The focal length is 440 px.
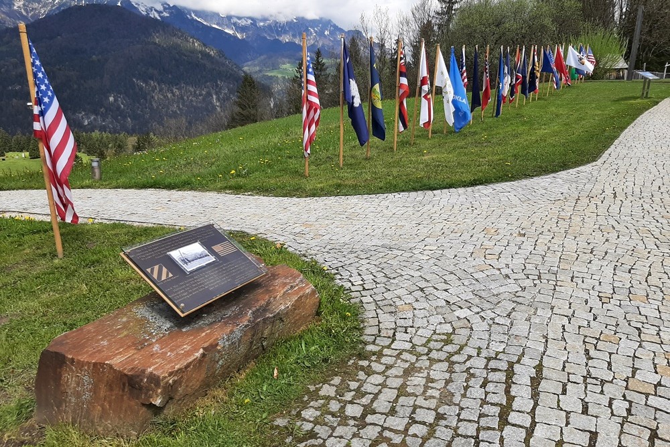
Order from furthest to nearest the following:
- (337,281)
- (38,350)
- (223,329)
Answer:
(337,281)
(38,350)
(223,329)

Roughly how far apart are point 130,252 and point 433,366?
276 cm

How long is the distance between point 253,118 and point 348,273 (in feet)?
168

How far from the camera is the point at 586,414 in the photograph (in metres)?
3.08

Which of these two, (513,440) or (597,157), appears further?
(597,157)

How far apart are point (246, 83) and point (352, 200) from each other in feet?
160

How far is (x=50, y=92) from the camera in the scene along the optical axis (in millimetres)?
5887

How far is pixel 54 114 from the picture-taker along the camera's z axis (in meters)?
5.94

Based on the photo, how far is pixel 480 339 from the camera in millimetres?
4051

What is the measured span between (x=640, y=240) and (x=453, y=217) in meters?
2.66

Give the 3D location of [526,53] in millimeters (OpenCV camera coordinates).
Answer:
(17434, -15511, 39656)

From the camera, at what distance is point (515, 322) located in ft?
14.0

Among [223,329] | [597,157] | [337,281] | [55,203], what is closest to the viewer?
[223,329]

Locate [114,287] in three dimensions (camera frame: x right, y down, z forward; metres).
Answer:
(-2.70, 0.78, 5.34)

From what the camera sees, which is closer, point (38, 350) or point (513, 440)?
point (513, 440)

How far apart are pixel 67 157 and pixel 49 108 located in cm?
67

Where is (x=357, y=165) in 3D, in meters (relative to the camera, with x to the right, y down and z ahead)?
(0.63, -1.61, 12.15)

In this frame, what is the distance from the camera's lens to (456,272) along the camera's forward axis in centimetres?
541

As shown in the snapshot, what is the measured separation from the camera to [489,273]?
5316 millimetres

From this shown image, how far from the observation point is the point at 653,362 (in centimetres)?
360

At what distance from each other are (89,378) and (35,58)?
16.0ft

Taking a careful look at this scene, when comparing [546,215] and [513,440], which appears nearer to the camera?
[513,440]

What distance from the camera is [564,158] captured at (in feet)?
36.8
